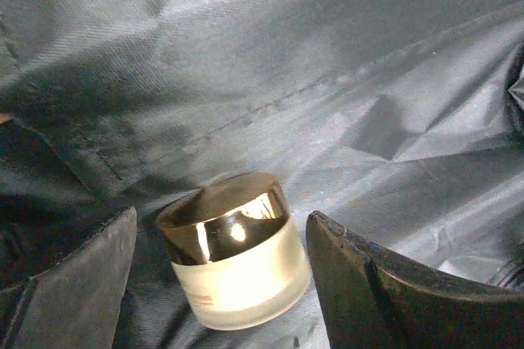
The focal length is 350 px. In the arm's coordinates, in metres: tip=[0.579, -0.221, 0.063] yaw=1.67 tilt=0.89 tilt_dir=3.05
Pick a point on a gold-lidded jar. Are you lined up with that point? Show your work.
Gold-lidded jar: pixel (227, 226)
Where the gripper would land, going straight down: (219, 217)
Offset right in the image ≈ -0.002 m
Offset up in the image ≈ -0.001 m
Image right, in the arm's axes = (cos(yaw), sin(yaw)) = (cos(1.67), sin(1.67)) = (-0.099, 0.995)
Image up, in the arm's axes = (-sin(yaw), cos(yaw)) = (-0.995, -0.099)
Move = offset right * image right + offset up * image up = -0.002 * (-0.099, 0.995) + (-0.001) * (-0.995, -0.099) = (0.001, -0.002) m
Goal = tip + move = (0.579, -0.221) + (0.001, -0.002) = (0.580, -0.223) m
Length of the move = sqrt(0.001^2 + (-0.002)^2) = 0.002 m
Lined up (within 0.02 m)? 0.002 < 0.02, so yes
